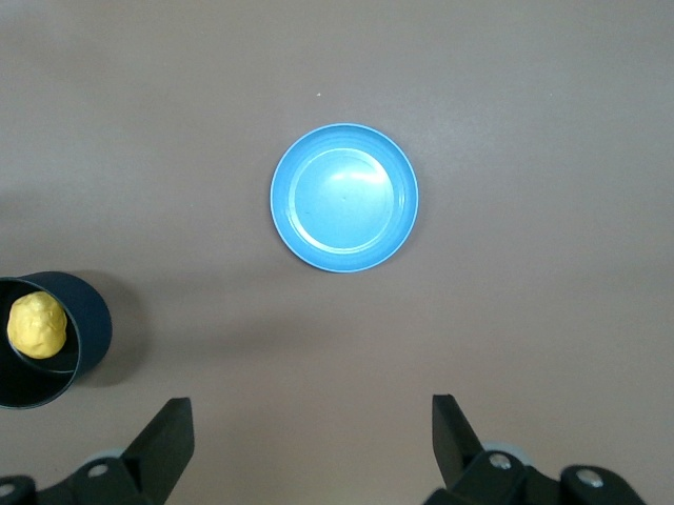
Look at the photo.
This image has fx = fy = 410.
Input: The yellow potato near (36,326) is fixed in place; which horizontal direction should the plate near (344,189) be shifted to reach it?
Output: left
Input: Does the plate near (344,189) need to move down or up in the image so that it reaches the yellow potato near (36,326)?
Output: down
Input: If the gripper fingers can only open to 10 inches, is the plate near (344,189) too wide to fit between them? Answer yes or no.
Output: no
